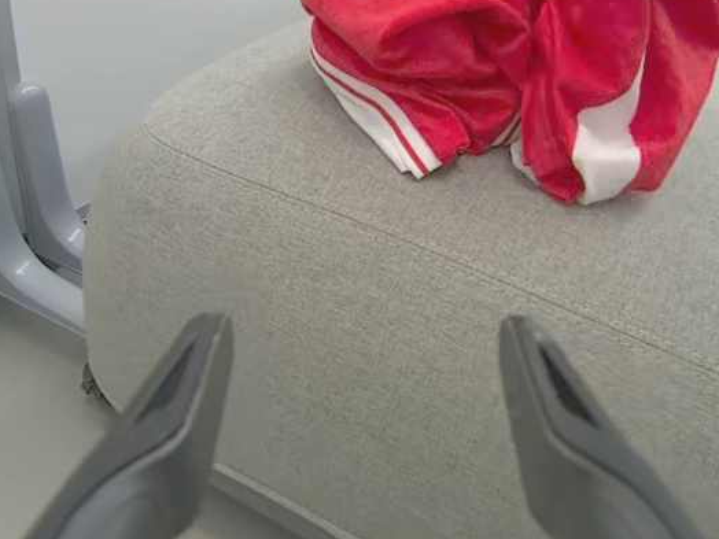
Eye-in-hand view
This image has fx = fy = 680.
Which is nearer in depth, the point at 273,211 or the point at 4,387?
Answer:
That would be the point at 273,211.
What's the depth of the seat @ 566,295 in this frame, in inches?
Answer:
It's roughly 13 in from the lens.
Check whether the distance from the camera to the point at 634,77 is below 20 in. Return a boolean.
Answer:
true
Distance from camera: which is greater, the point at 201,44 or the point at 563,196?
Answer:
The farther one is the point at 201,44.
